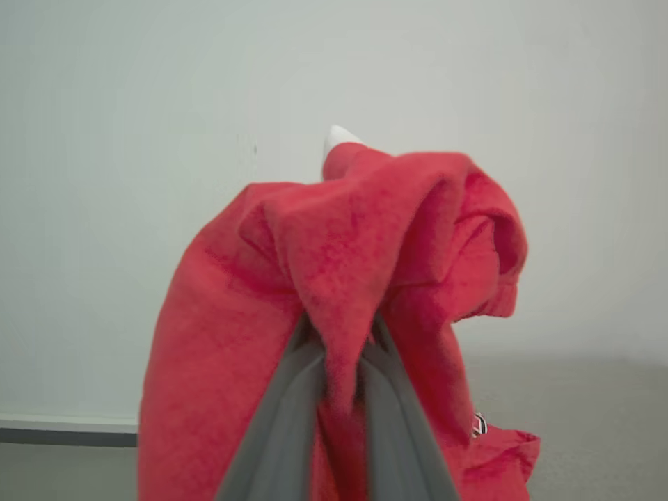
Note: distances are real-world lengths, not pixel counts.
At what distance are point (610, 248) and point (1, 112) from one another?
980mm

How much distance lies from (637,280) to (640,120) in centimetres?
31.3

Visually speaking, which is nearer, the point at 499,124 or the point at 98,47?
the point at 98,47

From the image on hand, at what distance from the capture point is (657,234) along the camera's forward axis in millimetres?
613

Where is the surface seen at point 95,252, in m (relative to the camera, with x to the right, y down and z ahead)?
(-0.352, 0.004, 0.504)

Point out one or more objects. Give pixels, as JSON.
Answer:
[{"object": "bunched held garment", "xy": [346, 264]}]

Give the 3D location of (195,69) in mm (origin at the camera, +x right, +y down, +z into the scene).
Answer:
(-179, -232, 453)

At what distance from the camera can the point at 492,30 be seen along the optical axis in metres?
0.478

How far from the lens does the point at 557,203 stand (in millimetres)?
571

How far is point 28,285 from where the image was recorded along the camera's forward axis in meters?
0.505

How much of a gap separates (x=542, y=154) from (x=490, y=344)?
1.150 feet

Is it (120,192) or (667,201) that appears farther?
(667,201)

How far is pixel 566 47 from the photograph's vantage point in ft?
1.616

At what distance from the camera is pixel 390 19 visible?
461 millimetres

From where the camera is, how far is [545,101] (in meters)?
0.515

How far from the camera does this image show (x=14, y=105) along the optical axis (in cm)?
43.6

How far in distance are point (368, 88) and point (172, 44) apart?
0.255m

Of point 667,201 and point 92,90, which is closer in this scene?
point 92,90
